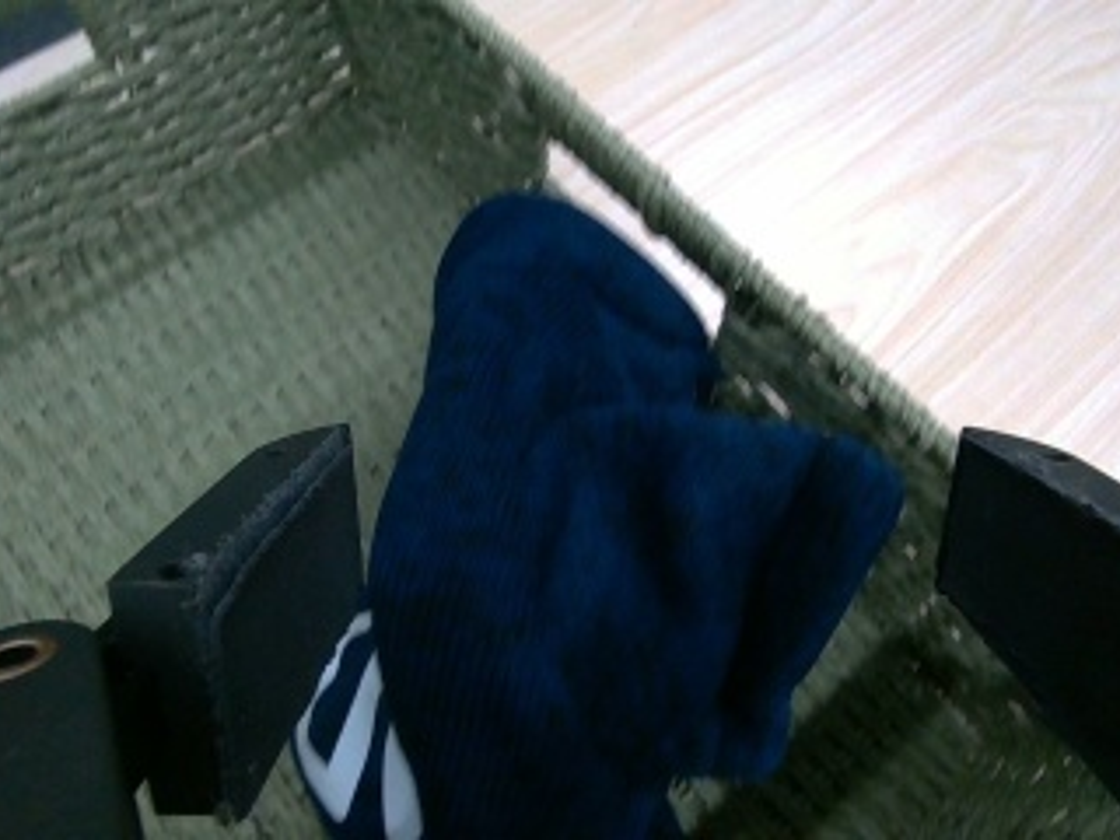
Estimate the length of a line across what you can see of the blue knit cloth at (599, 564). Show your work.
Actual size ≈ 8.5 cm
Edges: (387, 500), (826, 634)
Apparent size = √((826 - 387)² + (634 - 500)²) = 459 px
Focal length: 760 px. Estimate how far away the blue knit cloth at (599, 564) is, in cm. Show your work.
Distance = focal length × actual size / apparent size = 760 × 8.5 / 459 = 14.1 cm
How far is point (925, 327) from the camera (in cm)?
31.9
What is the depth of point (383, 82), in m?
0.322
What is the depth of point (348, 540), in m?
0.094
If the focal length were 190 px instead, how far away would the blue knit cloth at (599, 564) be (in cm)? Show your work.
Distance = focal length × actual size / apparent size = 190 × 8.5 / 459 = 3.5 cm
